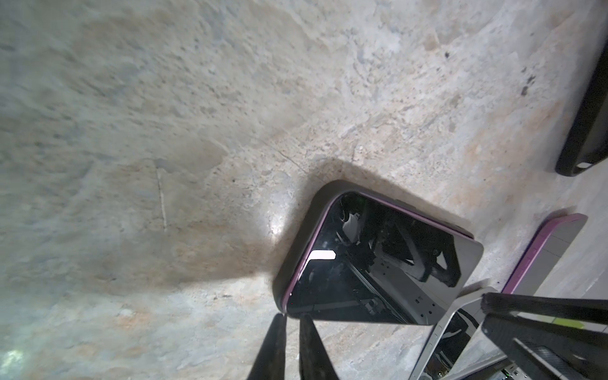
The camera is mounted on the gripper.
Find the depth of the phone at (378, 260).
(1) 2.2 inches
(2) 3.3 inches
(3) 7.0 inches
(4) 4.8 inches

4

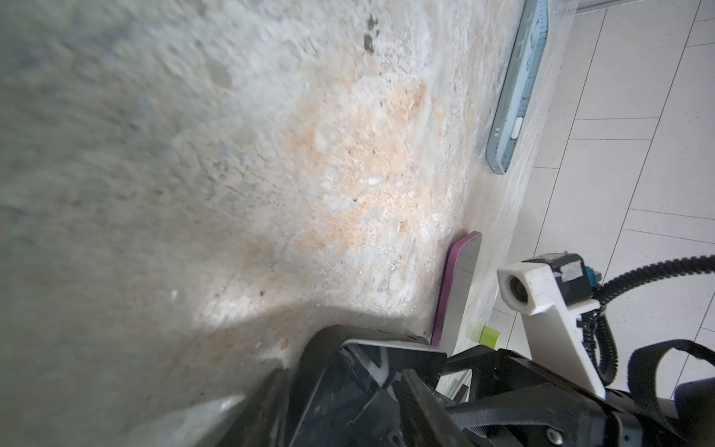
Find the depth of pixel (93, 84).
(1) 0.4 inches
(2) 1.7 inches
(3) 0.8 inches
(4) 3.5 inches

2

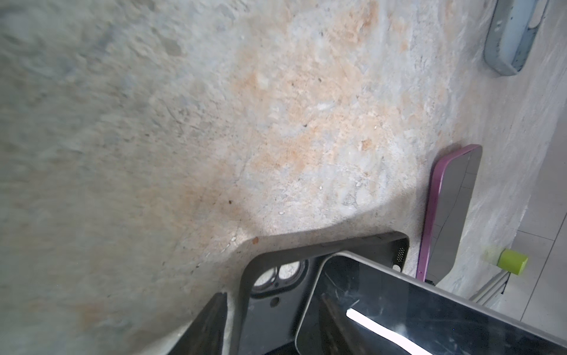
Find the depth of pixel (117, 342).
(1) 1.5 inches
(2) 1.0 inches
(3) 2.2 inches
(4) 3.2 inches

4

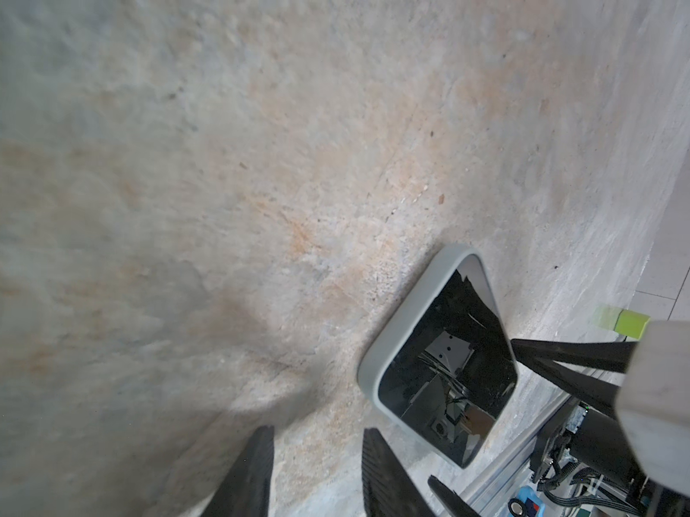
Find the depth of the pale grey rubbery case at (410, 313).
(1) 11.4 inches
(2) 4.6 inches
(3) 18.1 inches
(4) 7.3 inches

2

